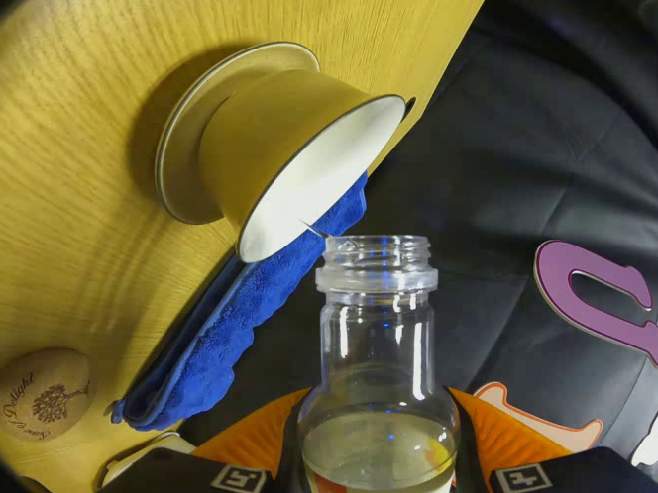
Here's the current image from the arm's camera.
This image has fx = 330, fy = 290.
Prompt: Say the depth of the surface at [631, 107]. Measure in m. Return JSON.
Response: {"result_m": 0.375}

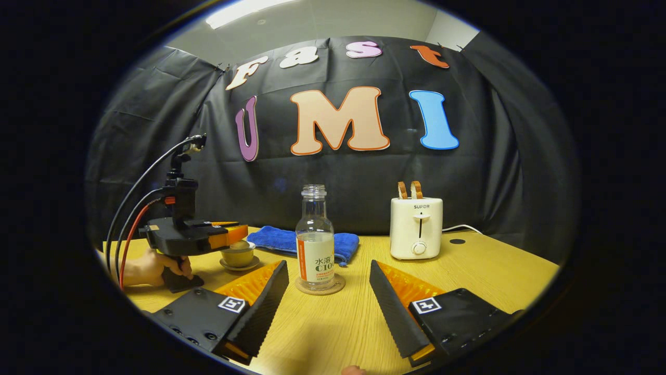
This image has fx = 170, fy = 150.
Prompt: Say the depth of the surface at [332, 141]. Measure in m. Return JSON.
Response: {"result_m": 0.636}

